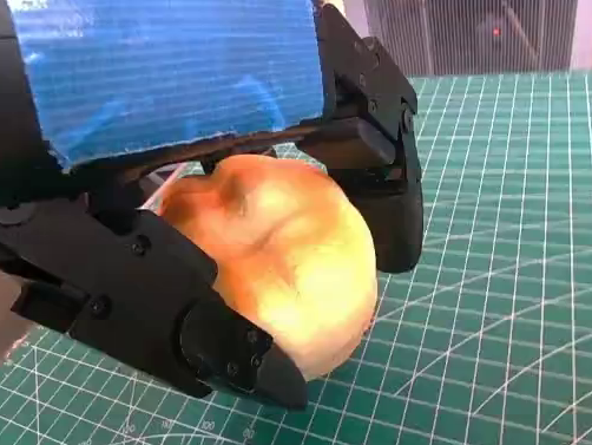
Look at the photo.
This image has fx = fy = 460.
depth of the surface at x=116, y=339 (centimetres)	8.0
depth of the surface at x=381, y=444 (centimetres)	14.5
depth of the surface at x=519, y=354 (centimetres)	15.5
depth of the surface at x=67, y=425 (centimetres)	18.0
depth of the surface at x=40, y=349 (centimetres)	21.4
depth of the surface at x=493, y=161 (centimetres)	23.7
